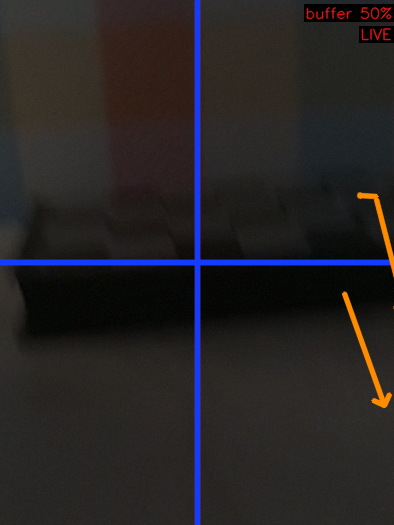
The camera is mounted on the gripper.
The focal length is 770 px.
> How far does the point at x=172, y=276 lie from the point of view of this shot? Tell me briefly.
The camera is separated from the point at x=172, y=276 by 43.8 centimetres.
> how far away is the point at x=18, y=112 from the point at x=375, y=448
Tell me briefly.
The distance of the point at x=375, y=448 from the point at x=18, y=112 is about 51.1 centimetres.
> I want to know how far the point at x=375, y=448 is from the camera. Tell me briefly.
Looking through the camera, the point at x=375, y=448 is about 33.0 centimetres away.
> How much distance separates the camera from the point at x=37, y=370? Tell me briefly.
Along the camera's viewing axis, the point at x=37, y=370 is 41.1 centimetres out.
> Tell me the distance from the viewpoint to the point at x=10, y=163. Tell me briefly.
The range from the camera to the point at x=10, y=163 is 73.7 centimetres.
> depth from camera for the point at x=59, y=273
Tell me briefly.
From the lens, the point at x=59, y=273 is about 43.4 centimetres away.
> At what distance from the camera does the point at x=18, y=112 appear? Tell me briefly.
Along the camera's viewing axis, the point at x=18, y=112 is 72.1 centimetres out.
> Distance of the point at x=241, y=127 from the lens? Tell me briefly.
The camera sees the point at x=241, y=127 at a depth of 72.3 centimetres.
